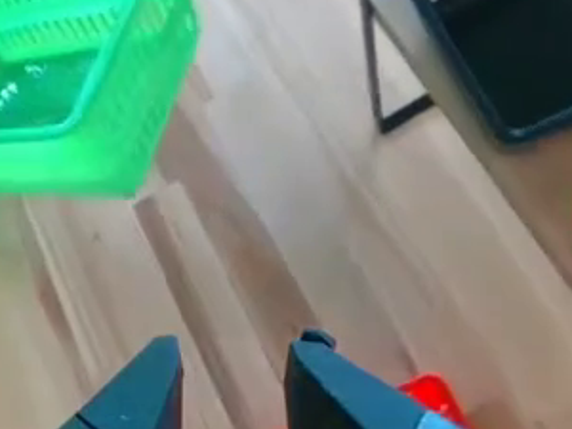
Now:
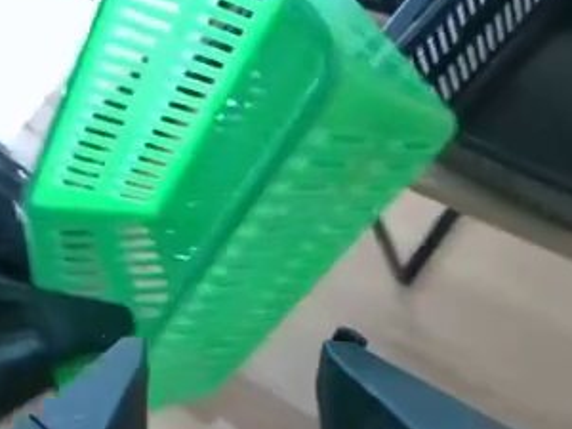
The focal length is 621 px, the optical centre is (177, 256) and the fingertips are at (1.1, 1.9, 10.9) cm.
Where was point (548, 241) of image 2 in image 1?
[478, 149]
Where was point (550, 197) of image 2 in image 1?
[481, 116]
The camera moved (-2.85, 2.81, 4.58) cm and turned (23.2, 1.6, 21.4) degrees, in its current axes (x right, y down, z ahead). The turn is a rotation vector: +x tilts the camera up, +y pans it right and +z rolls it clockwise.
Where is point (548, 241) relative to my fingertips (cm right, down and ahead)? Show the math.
Same point in image 1: (478, 149)
Lens distortion: small
With the camera's turn undone = (478, 149) rotated by (-23.2, -1.6, -21.4) degrees = (439, 300)
Parallax in x = 439 - 548 = -109 px
Pixels from centre = 439 - 177 = 262 px
Depth = (focal length * move right - pixels from centre * move ahead) / parallax = (621 * (-2.85) - 262 * 4.58) / (-109) = (-1769.85 - 1199.96) / (-109) = -2969.81 / (-109) = 27.2 cm
Right of the camera: about 16.4 cm
Down from the camera: about -0.7 cm
Offset = (right, down, depth) - fingertips = (16.4, -0.7, 27.2) - (1.1, 1.9, 10.9) = (15.3, -2.6, 16.3) cm
Is that point where the fingertips would close? no
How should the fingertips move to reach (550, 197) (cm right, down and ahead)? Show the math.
Same point in image 1: (481, 116)
Lens distortion: small
With the camera's turn undone = (481, 116) rotated by (-23.2, -1.6, -21.4) degrees = (426, 272)
Parallax in x = 426 - 550 = -124 px
Pixels from centre = 426 - 177 = 249 px
Depth = (focal length * move right - pixels from centre * move ahead) / parallax = (621 * (-2.85) - 249 * 4.58) / (-124) = (-1769.85 - 1140.42) / (-124) = -2910.27 / (-124) = 23.5 cm
Right of the camera: about 14.3 cm
Down from the camera: about -2.2 cm
Offset = (right, down, depth) - fingertips = (14.3, -2.2, 23.5) - (1.1, 1.9, 10.9) = (13.2, -4.1, 12.6) cm
Is that point where the fingertips would close? no
